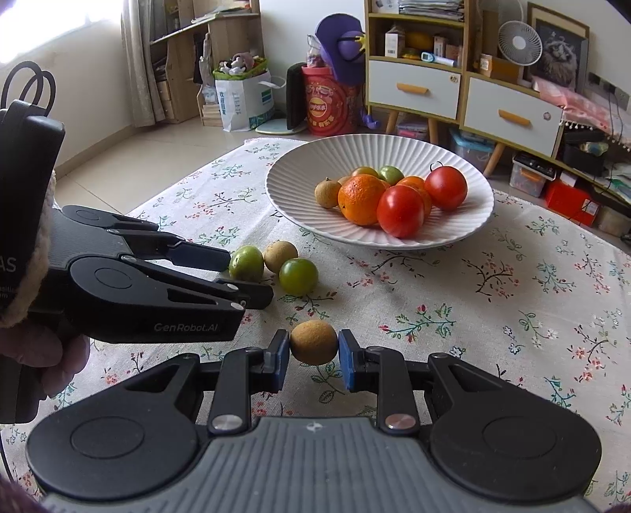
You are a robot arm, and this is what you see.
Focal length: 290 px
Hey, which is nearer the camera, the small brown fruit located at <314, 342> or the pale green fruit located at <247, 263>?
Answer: Of the two, the small brown fruit located at <314, 342> and the pale green fruit located at <247, 263>, the one nearest the camera is the small brown fruit.
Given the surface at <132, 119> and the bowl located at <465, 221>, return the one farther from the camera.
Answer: Between the surface at <132, 119> and the bowl located at <465, 221>, the one lying at greater depth is the surface at <132, 119>.
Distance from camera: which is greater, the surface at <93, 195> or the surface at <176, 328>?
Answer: Comparing the surface at <93, 195> with the surface at <176, 328>, the object at greater depth is the surface at <93, 195>.
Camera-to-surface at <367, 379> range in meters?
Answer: The z-distance from the camera to the surface at <367, 379> is 0.093 meters.
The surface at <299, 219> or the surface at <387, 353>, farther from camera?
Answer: Of the surface at <299, 219> and the surface at <387, 353>, the one sitting further away is the surface at <299, 219>.
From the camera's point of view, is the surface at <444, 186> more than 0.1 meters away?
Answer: Yes.
